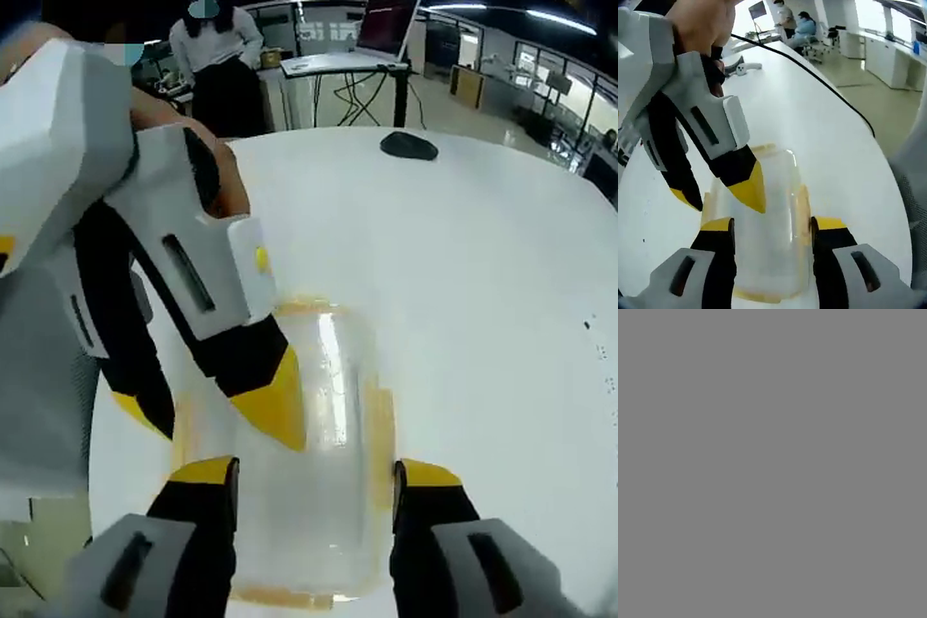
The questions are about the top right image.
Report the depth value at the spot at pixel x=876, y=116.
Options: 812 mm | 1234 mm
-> 1234 mm
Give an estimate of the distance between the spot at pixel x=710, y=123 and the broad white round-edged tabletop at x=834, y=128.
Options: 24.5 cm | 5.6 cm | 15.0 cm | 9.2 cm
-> 24.5 cm
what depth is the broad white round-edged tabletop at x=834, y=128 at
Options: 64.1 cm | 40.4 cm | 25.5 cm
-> 25.5 cm
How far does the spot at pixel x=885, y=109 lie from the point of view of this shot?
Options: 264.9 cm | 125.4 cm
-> 125.4 cm
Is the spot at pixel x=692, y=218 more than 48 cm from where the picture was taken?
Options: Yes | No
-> No
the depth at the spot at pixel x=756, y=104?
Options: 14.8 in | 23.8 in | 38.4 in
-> 14.8 in
